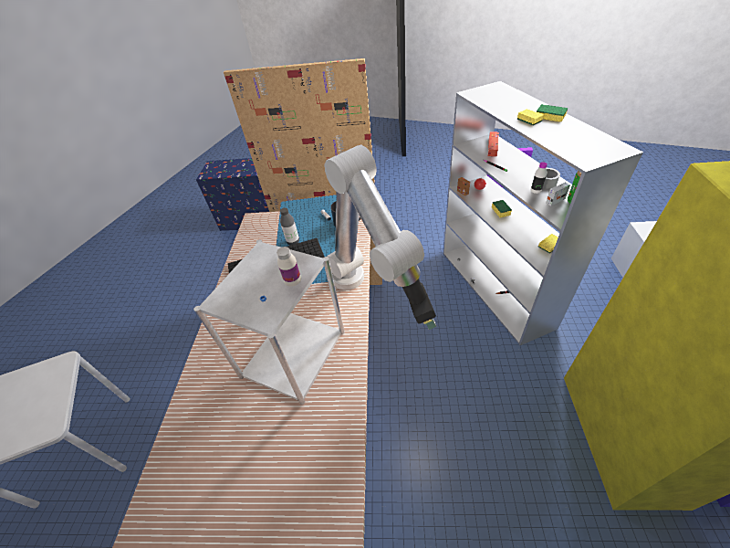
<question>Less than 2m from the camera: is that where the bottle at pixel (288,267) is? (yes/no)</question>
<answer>Yes.</answer>
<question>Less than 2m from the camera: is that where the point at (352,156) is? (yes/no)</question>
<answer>Yes.</answer>
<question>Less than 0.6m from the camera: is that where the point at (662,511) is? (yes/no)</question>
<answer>No.</answer>
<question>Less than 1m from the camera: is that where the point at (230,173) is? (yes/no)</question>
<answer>No.</answer>
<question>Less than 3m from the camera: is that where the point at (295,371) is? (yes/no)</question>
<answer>Yes.</answer>
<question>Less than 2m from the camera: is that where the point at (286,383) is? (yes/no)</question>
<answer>Yes.</answer>
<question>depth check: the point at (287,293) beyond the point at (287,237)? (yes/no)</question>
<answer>No.</answer>
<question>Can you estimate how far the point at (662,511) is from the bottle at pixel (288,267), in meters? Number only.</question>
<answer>1.784</answer>
